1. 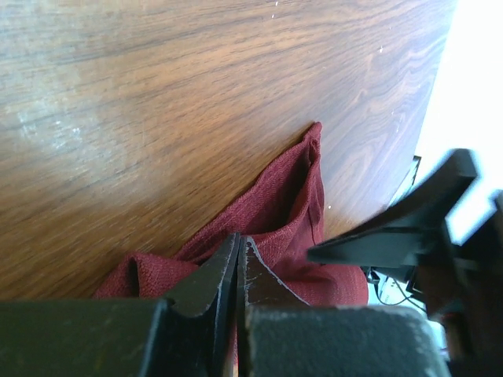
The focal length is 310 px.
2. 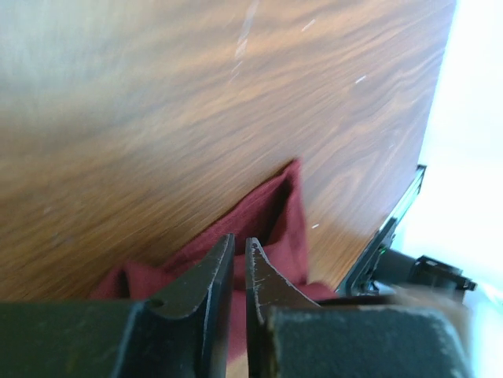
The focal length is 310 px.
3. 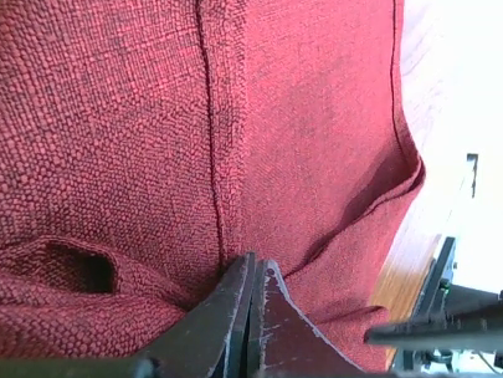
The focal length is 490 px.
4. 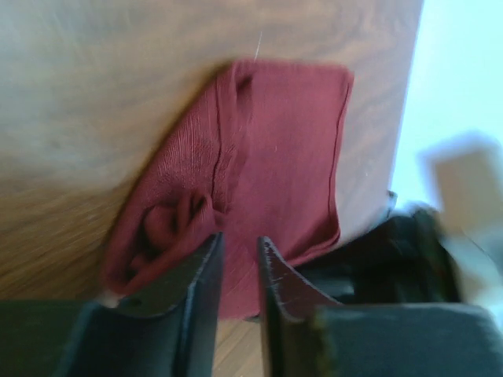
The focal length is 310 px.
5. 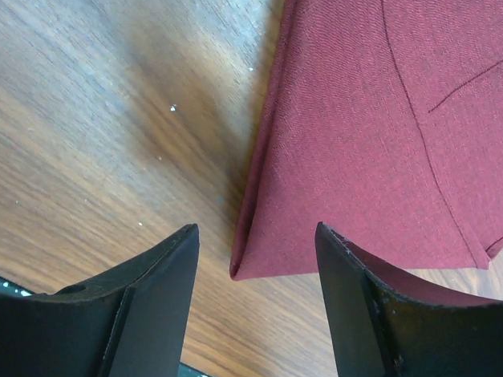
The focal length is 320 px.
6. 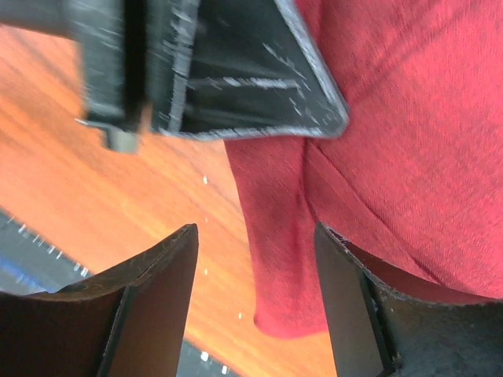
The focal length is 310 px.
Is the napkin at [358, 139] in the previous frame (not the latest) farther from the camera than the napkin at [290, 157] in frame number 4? no
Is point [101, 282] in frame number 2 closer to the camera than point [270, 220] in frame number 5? yes
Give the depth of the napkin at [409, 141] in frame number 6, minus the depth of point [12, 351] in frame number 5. 11.4 centimeters
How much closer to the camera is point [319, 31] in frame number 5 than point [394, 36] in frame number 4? 26.8 centimeters
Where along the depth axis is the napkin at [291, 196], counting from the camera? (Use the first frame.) 20.0 centimeters
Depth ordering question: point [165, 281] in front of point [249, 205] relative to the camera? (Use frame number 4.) yes
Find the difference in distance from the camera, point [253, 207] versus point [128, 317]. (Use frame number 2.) 16.8 centimeters
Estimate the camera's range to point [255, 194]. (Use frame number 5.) 20.0 centimeters
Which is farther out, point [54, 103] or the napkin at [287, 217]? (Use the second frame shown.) the napkin at [287, 217]
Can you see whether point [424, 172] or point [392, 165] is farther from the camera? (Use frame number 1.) point [424, 172]
